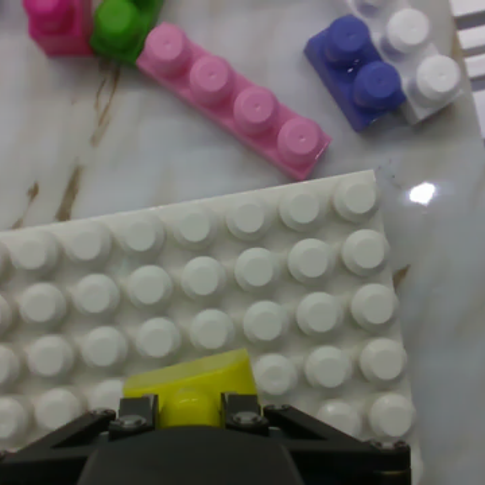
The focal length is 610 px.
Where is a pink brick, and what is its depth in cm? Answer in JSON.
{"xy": [283, 135], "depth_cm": 35.4}
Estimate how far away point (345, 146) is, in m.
0.391
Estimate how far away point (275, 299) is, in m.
0.359
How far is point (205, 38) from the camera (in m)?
0.394
